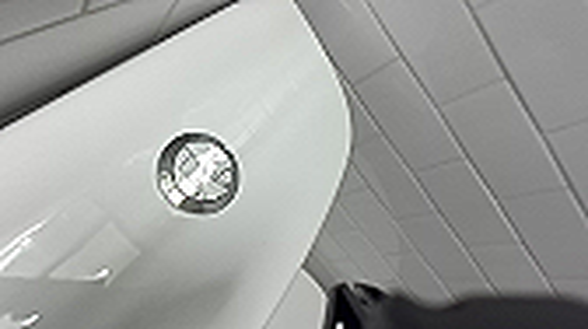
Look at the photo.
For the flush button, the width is 2.1 inches.
